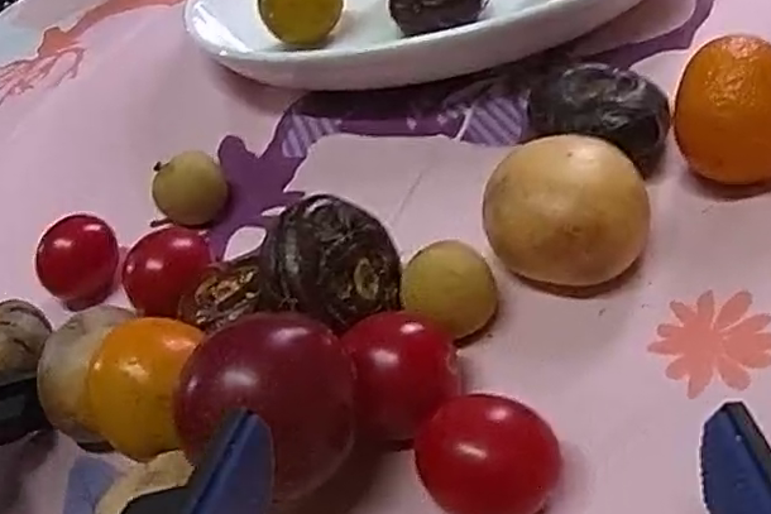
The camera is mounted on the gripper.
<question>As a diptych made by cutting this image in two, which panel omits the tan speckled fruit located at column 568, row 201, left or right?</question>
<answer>left</answer>
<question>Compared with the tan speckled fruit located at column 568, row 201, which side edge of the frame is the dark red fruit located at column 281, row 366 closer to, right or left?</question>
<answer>left</answer>
